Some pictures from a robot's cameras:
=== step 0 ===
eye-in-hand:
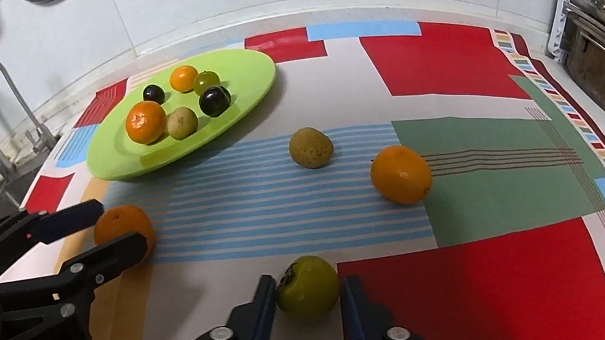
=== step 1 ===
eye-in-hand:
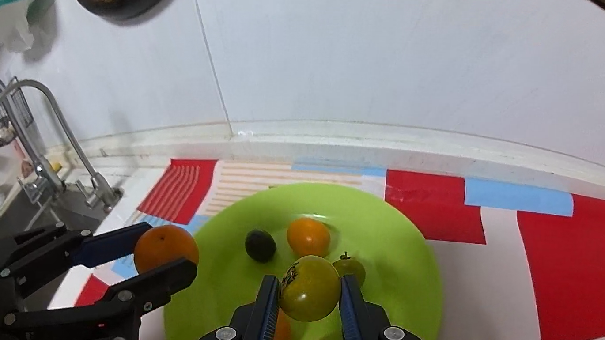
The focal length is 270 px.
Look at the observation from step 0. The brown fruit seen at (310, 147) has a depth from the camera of 16.1 cm.
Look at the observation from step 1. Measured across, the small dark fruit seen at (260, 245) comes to 2.8 cm.
